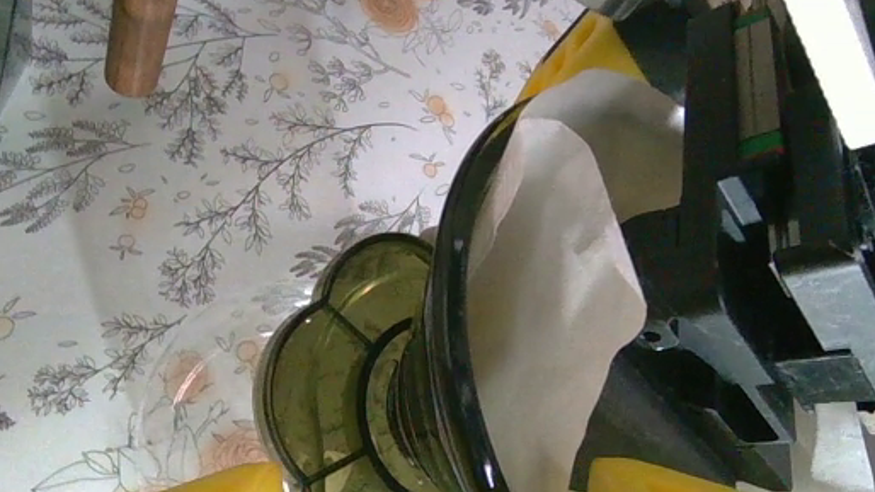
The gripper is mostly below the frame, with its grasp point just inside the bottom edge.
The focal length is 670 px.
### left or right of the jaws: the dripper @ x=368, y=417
Left.

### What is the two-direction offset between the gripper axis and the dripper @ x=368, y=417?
Left by 0.6 in, then down by 1.4 in.

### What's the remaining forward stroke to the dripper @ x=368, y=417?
2.2 in.

